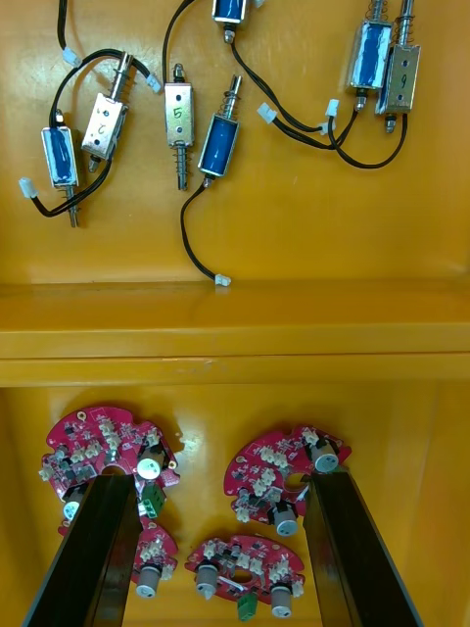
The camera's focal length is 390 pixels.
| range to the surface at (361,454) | 27.7 cm |
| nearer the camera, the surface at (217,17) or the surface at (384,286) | The surface at (217,17) |
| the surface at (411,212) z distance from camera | 22.5 cm |
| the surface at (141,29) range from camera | 19.6 cm |
